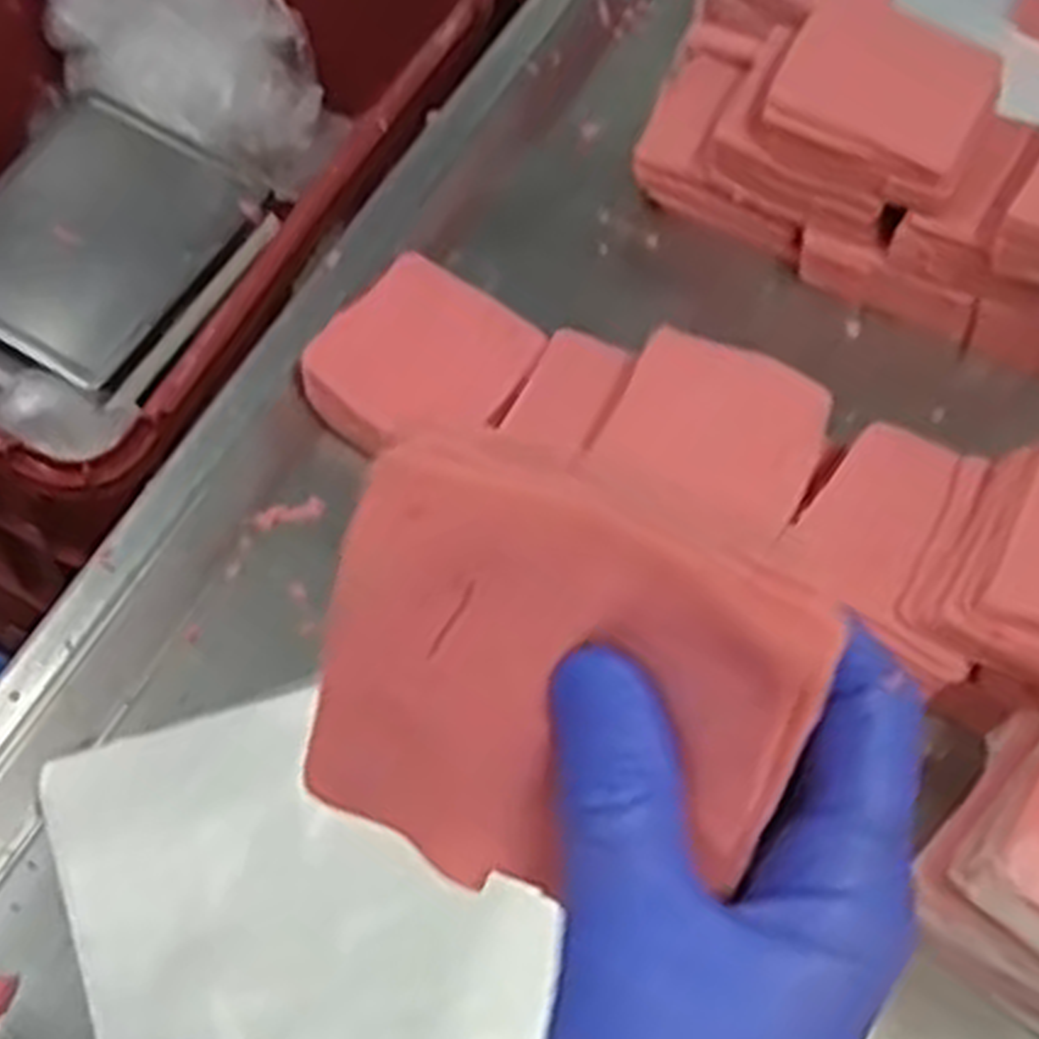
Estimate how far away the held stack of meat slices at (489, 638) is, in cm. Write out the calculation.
Edge pixels: (330, 593), (792, 776)
Physical size ≈ 9.6 cm
Apparent size = √((792 − 330)² + (776 − 593)²) = 497 px
Focal length ≈ 1370 px
Depth = focal length × physical size / apparent size = 1370 × 9.6 / 497 = 26.5 cm
